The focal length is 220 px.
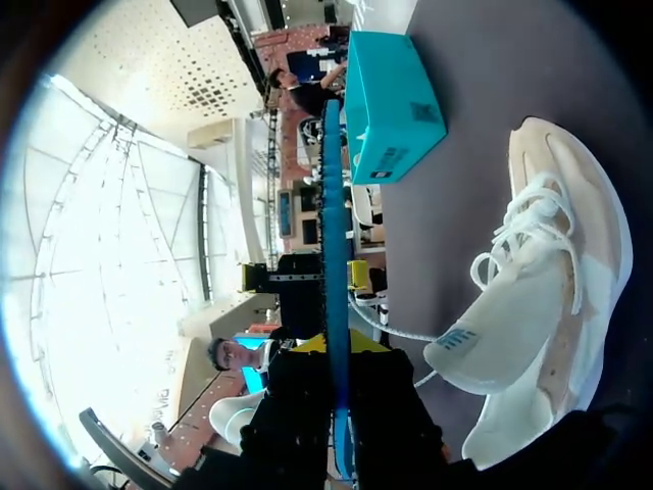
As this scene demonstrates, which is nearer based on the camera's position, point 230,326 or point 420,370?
point 420,370

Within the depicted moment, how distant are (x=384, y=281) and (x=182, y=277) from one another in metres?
6.79

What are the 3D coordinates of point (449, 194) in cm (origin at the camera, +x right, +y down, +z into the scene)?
(19.3, -10.1, 34.1)

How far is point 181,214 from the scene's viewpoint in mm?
6013

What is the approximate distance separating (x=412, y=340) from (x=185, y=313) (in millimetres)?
7661

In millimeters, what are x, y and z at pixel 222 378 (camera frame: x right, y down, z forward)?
(-2527, 2711, 3472)

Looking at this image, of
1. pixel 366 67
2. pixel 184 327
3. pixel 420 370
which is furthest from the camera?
pixel 184 327

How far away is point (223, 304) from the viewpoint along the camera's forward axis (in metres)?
6.73

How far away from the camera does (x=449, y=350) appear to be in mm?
84

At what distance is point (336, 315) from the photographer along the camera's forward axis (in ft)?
0.24

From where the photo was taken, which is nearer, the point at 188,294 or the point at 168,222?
the point at 168,222

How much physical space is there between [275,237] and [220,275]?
276.3 centimetres

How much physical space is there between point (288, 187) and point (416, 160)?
7373 mm

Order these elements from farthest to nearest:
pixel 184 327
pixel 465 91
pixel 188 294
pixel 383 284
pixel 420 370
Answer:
pixel 188 294 → pixel 184 327 → pixel 383 284 → pixel 420 370 → pixel 465 91

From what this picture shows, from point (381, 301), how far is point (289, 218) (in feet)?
18.93

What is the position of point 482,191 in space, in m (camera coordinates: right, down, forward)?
(0.196, -0.083, 0.246)

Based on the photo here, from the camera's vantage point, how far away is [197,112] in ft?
17.13

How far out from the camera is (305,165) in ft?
22.06

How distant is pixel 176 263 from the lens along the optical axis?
5484mm

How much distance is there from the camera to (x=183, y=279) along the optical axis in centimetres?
585.8

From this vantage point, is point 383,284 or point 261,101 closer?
point 383,284

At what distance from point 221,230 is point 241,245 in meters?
1.07

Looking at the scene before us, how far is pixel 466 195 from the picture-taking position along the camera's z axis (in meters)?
0.28
